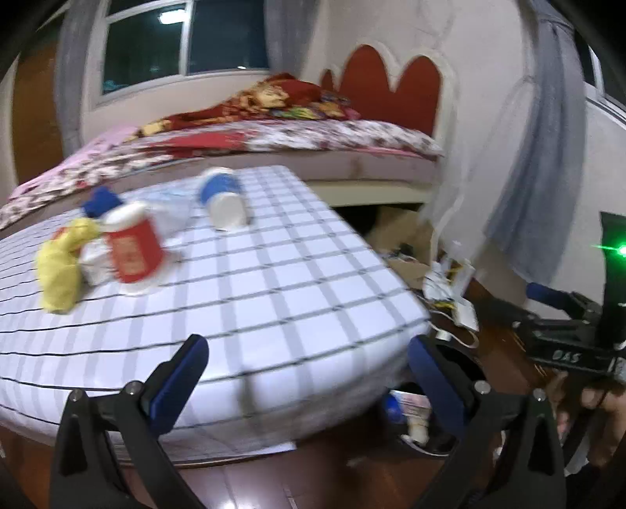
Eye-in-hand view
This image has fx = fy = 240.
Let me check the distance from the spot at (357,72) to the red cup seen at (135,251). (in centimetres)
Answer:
163.0 cm
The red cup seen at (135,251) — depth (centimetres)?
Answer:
18.5 cm
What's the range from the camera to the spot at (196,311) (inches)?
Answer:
7.7 in
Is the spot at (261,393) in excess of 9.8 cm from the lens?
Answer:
Yep
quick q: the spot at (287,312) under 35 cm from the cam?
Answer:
Yep
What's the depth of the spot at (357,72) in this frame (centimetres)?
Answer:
113.5 cm
